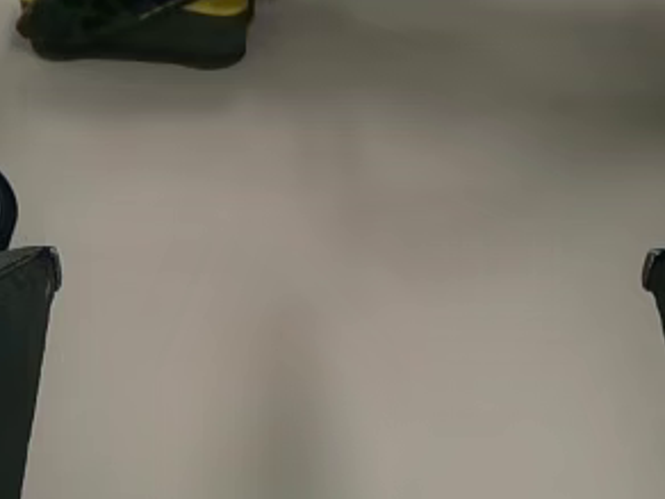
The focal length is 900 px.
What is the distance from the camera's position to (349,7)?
0.993ft

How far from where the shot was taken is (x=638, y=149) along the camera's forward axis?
27.1 cm

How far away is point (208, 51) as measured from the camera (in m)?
0.275

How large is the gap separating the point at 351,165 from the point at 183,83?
62mm

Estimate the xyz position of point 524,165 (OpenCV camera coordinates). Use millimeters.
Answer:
(56, -25, 265)

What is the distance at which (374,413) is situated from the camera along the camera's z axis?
21.8 centimetres

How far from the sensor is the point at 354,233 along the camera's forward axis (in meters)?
0.249

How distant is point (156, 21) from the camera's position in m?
0.268

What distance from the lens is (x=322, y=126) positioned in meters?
0.271

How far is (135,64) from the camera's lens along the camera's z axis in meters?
0.285

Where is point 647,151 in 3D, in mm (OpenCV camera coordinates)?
(93, -29, 270)

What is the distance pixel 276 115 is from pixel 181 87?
0.032 metres

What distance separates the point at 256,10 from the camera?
0.989ft

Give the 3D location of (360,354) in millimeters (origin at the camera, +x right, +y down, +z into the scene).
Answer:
(7, 26, 228)
